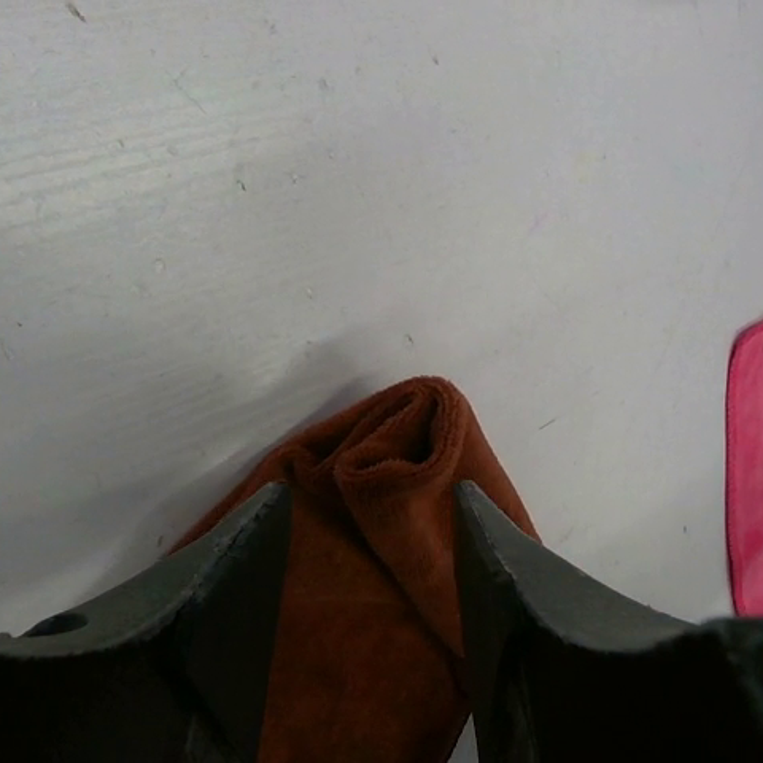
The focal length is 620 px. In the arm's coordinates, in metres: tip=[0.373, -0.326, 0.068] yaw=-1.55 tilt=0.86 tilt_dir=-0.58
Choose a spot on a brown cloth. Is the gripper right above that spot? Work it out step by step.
Brown cloth: pixel (366, 690)
Spot straight below the gripper: (292, 446)
Gap right in the image ≈ 0.025 m
Gap up in the image ≈ -0.090 m
Image right, in the arm's axes = (cos(yaw), sin(yaw)) = (cos(-1.55), sin(-1.55)) = (0.021, -1.000)
Image up, in the arm's axes = (-sin(yaw), cos(yaw)) = (1.000, 0.021)
Move = gap right × image right + gap up × image up = 0.025 × (0.021, -1.000) + (-0.090) × (1.000, 0.021) = (-0.089, -0.027) m
Goal = tip + move = (0.373, -0.326) + (-0.089, -0.027) = (0.284, -0.353) m
Length of the move = √((-0.089)² + (-0.027)²) = 0.093 m
Lined up (within 0.02 m)? 0.093 ≥ 0.02, so no
